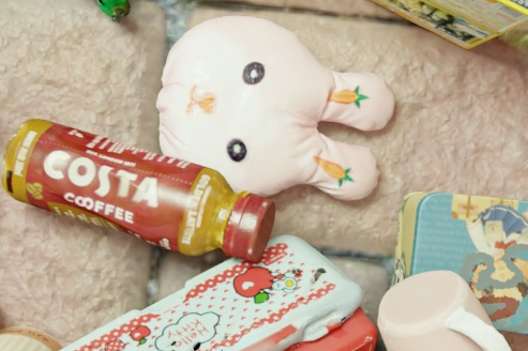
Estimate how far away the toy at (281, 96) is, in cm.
65.2
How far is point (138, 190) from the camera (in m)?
0.599
